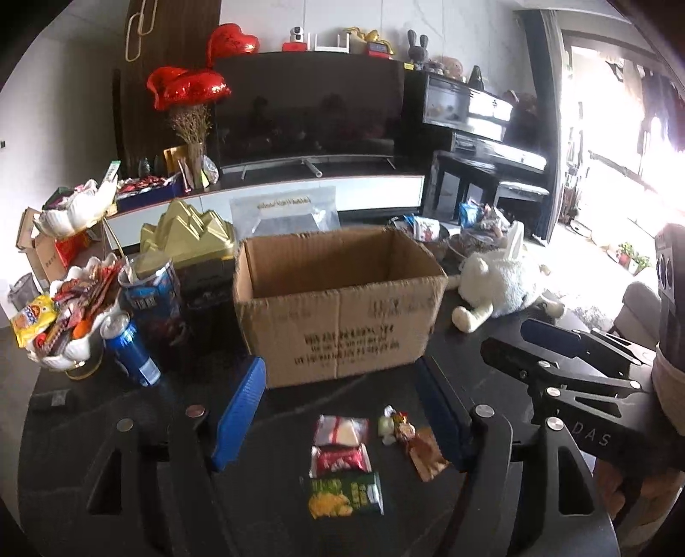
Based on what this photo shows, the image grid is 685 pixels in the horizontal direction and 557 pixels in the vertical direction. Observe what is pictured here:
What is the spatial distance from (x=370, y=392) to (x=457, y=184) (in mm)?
2000

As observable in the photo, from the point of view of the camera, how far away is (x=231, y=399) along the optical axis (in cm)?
8.4

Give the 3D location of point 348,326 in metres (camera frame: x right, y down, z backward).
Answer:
(0.010, 0.038, -0.284)

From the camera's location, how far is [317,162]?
1525 mm

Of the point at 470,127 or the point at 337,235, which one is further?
the point at 470,127

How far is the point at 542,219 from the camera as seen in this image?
1.664 metres

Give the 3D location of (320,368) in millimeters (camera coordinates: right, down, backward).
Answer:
(-24, 97, -321)

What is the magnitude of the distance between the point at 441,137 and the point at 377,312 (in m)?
1.458

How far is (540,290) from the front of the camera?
44.8 cm

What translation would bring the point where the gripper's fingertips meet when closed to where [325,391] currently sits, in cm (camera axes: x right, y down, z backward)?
(-1.8, 9.9, -20.3)

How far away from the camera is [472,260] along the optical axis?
0.448 m

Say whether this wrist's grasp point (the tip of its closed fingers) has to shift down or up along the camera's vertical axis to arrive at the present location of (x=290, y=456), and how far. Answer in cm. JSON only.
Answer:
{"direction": "down", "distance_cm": 15.6}

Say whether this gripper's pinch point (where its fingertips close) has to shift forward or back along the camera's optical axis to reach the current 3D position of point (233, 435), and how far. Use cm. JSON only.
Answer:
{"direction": "back", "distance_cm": 5.3}

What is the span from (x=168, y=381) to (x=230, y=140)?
1.437 metres

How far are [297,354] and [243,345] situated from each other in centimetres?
13.7

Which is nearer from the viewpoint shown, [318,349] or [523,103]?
[318,349]

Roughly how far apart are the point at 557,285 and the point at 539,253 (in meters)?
0.430

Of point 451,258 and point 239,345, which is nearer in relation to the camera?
point 239,345

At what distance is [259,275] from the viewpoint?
0.382 m

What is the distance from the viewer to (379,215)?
5.109 feet

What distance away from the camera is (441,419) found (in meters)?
0.083

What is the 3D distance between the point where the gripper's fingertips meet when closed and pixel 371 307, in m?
0.150

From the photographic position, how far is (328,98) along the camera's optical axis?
1269 millimetres

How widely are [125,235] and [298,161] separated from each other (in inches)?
45.00

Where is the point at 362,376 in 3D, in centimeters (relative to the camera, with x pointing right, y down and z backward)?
(3.3, 11.9, -35.3)

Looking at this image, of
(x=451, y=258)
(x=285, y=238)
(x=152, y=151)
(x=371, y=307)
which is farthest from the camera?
(x=152, y=151)

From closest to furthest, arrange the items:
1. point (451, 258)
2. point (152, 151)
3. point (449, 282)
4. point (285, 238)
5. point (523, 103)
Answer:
point (285, 238) < point (449, 282) < point (451, 258) < point (152, 151) < point (523, 103)
